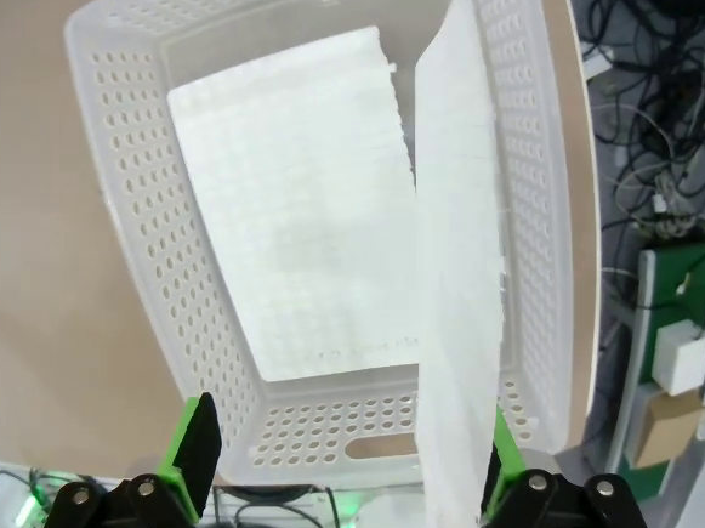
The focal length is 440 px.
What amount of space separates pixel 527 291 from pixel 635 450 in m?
1.29

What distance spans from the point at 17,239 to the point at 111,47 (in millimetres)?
206

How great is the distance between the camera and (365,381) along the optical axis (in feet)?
0.99

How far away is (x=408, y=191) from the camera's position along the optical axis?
0.827ft

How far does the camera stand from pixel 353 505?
54.1 centimetres

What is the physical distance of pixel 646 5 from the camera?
2.762 feet

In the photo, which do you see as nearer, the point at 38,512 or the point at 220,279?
the point at 220,279

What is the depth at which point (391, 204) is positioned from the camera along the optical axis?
25.6cm

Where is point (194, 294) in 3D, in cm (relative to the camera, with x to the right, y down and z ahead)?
(-9.4, 1.8, 25.1)

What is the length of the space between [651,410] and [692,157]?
74.2cm

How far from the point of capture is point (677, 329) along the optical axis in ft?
3.25

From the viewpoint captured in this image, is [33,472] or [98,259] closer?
[98,259]

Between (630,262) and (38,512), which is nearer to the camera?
(38,512)

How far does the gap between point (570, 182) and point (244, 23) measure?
212 mm

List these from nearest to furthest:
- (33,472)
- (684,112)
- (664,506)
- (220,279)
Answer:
(220,279), (33,472), (684,112), (664,506)

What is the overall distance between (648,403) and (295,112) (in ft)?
4.29

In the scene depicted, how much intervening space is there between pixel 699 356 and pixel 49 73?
1.43 m

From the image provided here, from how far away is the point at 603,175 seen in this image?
1.03 meters

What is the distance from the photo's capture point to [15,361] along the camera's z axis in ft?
1.12

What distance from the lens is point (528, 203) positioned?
0.22 metres

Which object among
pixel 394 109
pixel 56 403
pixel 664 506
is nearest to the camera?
pixel 394 109

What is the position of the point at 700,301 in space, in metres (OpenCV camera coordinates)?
(0.984, 0.095, 0.965)

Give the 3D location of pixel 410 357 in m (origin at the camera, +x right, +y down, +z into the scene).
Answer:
(0.039, 0.063, 0.290)
